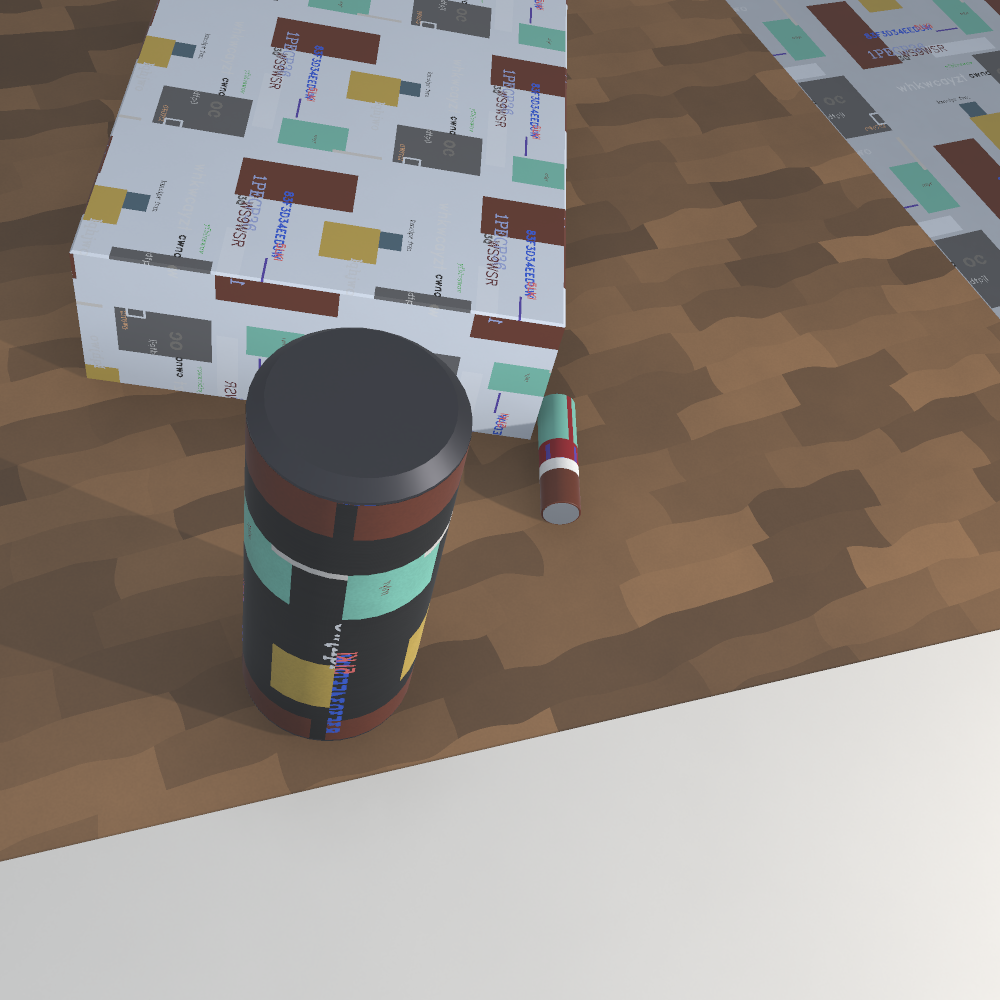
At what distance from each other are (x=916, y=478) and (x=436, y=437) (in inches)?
10.61

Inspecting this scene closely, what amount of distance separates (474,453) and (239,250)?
11.1 centimetres

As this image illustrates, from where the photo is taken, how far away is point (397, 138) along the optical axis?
0.454 metres

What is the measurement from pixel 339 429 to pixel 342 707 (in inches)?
4.28

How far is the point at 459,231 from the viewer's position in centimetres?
43.1

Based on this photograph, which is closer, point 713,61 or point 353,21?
point 353,21

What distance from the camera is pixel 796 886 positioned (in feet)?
1.242

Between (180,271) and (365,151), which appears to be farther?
(365,151)

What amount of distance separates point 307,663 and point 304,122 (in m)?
0.215

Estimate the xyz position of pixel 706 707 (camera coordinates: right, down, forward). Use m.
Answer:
(0.068, 0.069, 0.409)

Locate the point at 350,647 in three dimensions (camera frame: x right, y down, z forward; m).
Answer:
(-0.040, 0.039, 0.329)

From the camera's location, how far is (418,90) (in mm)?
472

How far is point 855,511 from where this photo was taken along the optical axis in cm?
47.1

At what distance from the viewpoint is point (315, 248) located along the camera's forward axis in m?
0.414

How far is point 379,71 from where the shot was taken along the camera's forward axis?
475 mm

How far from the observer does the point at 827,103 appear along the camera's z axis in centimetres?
193.0

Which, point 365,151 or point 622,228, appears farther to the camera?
point 622,228
